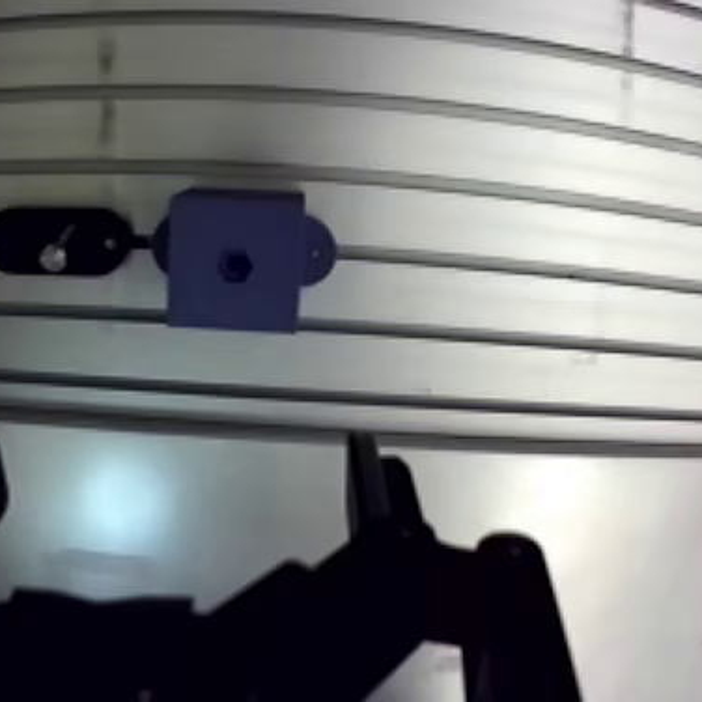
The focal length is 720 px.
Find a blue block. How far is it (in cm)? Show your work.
Location: (238, 228)
Opposite edges: (233, 330), (239, 192)
Apparent size = √((239 − 233)² + (330 − 192)²) = 138 px
Actual size ≈ 7.8 cm
Distance = focal length × actual size / apparent size = 720 × 7.8 / 138 = 40.7 cm
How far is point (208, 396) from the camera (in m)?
0.495
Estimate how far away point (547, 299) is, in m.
0.469
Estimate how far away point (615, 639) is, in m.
0.550
